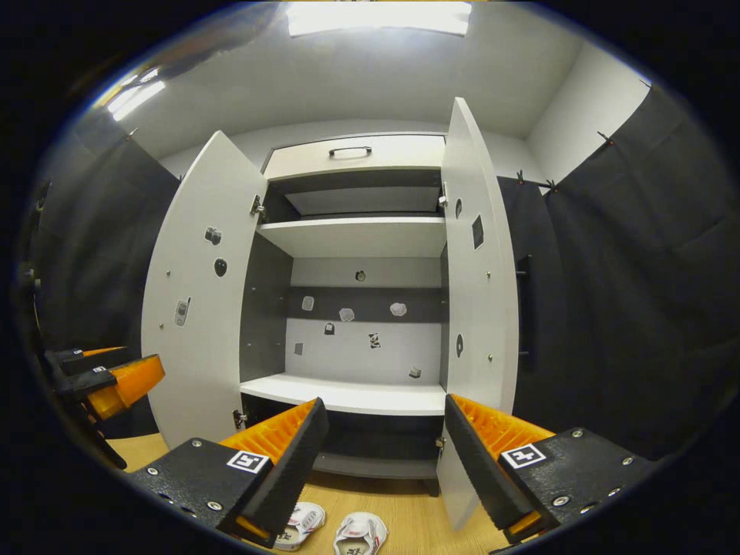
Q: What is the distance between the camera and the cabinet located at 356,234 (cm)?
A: 64.1 cm
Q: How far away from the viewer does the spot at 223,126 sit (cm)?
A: 186.1 cm
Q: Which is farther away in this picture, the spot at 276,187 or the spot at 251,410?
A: the spot at 276,187
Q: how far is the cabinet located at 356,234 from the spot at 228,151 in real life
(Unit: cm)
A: 41.3 cm
